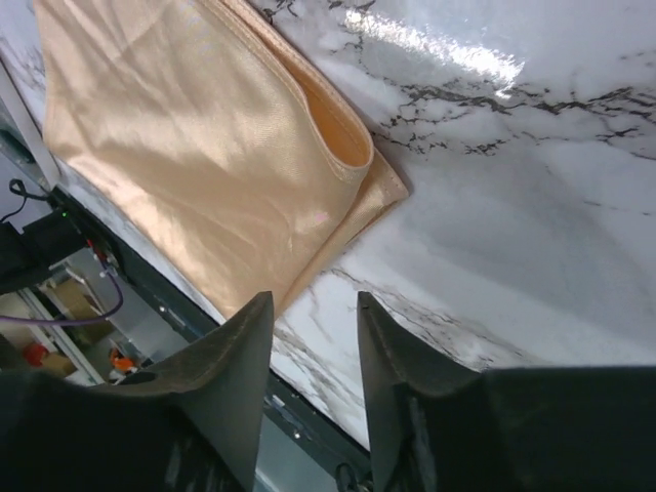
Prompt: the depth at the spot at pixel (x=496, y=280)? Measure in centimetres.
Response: 14.6 cm or so.

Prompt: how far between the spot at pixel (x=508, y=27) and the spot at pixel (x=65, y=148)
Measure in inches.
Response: They're about 14.1 in apart.

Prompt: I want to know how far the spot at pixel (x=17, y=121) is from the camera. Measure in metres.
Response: That's 0.428 m.

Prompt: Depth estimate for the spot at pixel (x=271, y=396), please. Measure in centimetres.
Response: Estimated at 44.3 cm.

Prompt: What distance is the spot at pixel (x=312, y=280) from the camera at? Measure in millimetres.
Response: It's about 230 mm away.

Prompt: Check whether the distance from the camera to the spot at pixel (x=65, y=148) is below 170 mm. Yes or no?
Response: no

